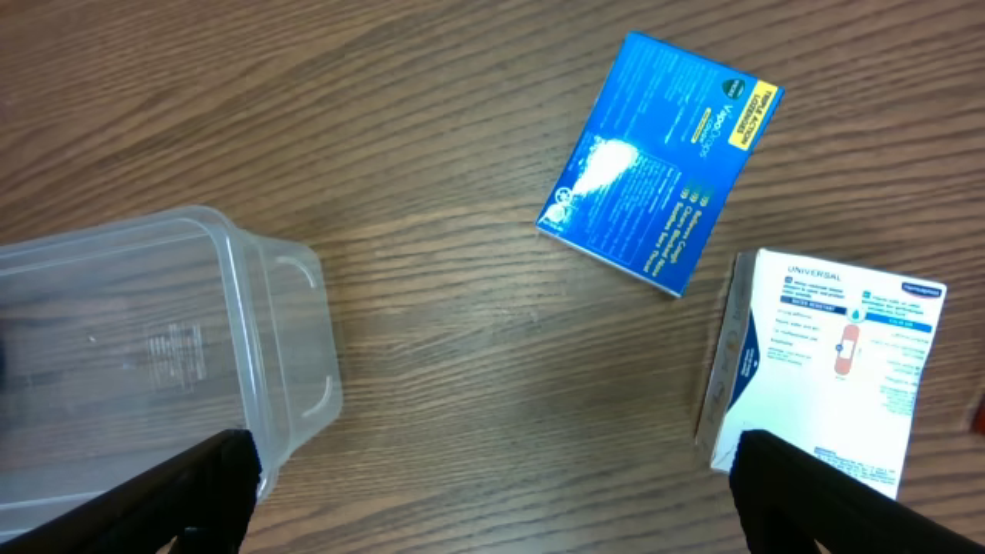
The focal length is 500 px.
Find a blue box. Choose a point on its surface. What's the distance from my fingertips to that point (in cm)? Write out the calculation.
Where the fingertips would meet: at (486, 458), depth ≈ 9.5 cm
Blue box: at (682, 113), depth ≈ 24.6 cm
Ahead = object depth − fingertip depth = 24.6 − 9.5 = 15.1 cm
Right of the fingertips ≈ 9.7 cm
Down from the fingertips ≈ -11.5 cm
Distance = √(ahead² + right² + down²) = √(15.1² + 9.7² + (-11.5)²) = 21.3 cm
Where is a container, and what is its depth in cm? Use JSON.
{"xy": [170, 345], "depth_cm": 32.5}
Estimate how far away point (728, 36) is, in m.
0.27
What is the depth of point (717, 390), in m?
0.26
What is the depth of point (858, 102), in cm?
26.0
